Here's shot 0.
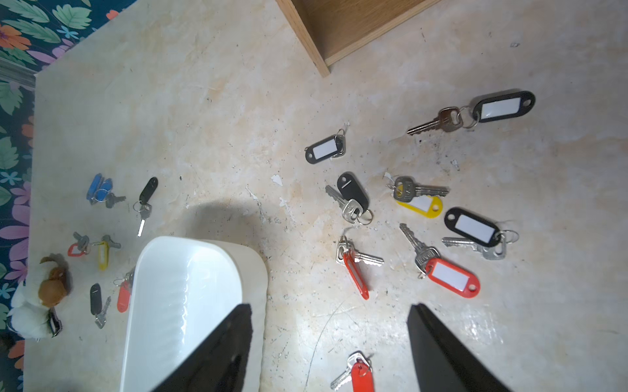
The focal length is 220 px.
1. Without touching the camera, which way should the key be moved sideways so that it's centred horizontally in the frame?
left
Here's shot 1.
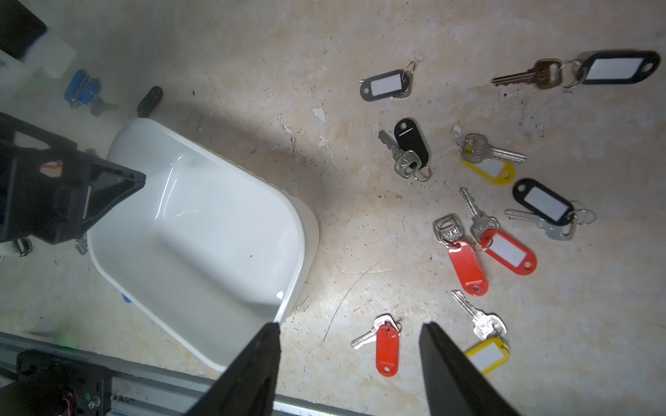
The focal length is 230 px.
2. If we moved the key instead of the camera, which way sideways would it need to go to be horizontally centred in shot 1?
left
